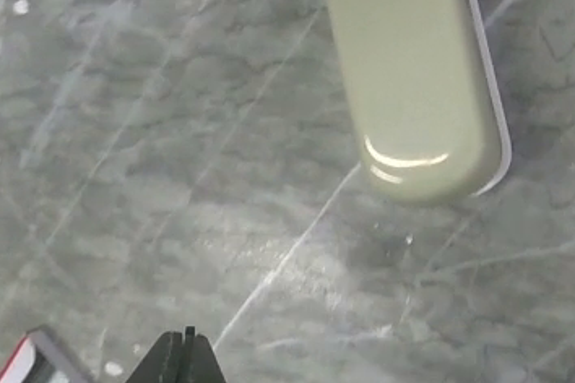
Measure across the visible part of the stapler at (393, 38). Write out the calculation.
Physical size ~ 3.0 cm
Edges: (337, 51), (481, 18)
Size in pixels = sqrt((481 - 337)**2 + (51 - 18)**2) = 148 px
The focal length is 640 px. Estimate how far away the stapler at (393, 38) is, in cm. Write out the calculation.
Depth = focal length * physical size / size in pixels = 640 * 3.0 / 148 = 13.0 cm
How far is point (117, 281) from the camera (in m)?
0.241
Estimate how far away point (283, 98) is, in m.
0.198
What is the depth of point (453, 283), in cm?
18.3
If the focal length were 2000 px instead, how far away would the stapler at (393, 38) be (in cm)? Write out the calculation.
Depth = focal length * physical size / size in pixels = 2000 * 3.0 / 148 = 40.5 cm
